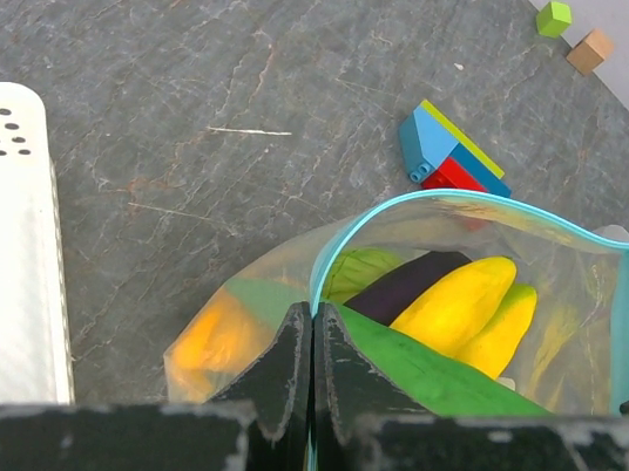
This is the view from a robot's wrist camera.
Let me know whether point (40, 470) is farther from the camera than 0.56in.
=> Yes
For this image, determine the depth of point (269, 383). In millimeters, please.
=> 87mm
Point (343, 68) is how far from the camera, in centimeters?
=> 46.8cm
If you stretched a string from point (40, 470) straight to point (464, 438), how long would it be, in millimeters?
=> 27mm
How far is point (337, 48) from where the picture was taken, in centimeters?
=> 47.3cm
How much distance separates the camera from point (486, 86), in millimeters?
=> 511mm
